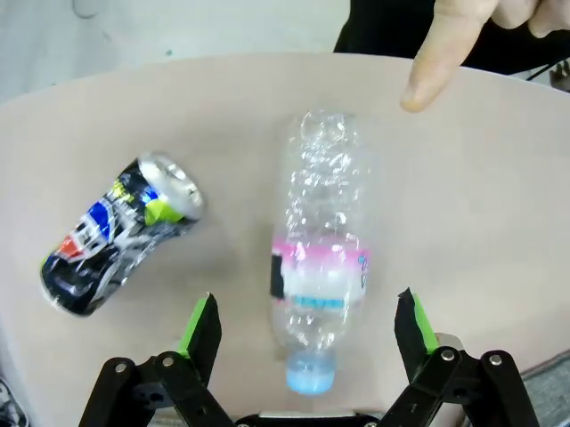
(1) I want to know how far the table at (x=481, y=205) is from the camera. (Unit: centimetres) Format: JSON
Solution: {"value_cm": 22.2}
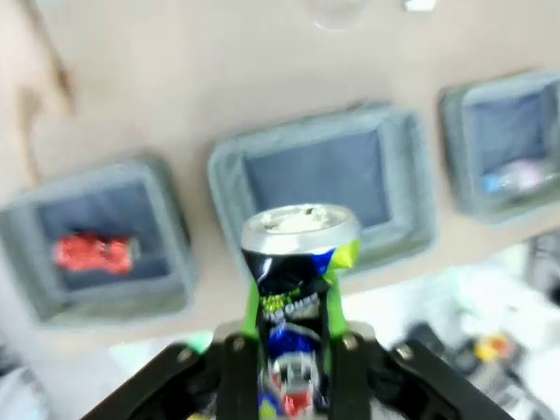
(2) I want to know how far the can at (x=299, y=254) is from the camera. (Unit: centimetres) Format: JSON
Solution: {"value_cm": 12.0}
